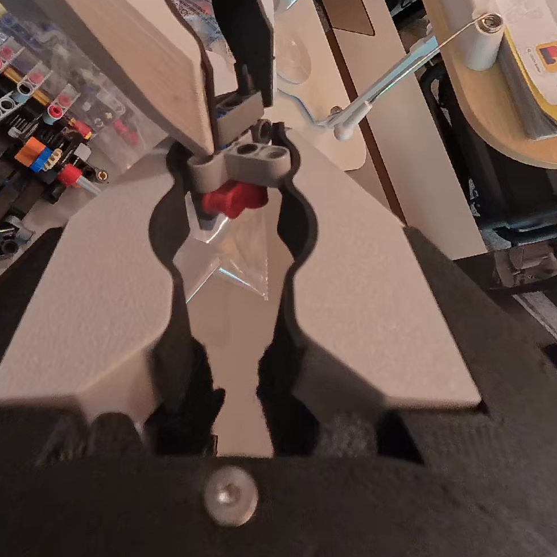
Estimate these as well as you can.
1. Depth reading at the spot at (224, 479)? (Unit: mm)
around 57 mm
2. From the camera, how far is the spot at (275, 248)? (Unit: mm)
around 338 mm
3. Who is nearer to the camera, the spot at (429, 276) or the spot at (92, 420)?
the spot at (92, 420)
4. What depth would a depth sensor at the camera report for the spot at (459, 119)? (Unit: mm)
around 1240 mm
5. Depth to the spot at (373, 301), please. (Unit: mm)
around 82 mm
6. camera to the spot at (454, 145) distance pls
(Unit: mm)
around 1300 mm
7. Using depth, how far is the spot at (92, 420) from the spot at (459, 119)? (Unit: mm)
around 1364 mm
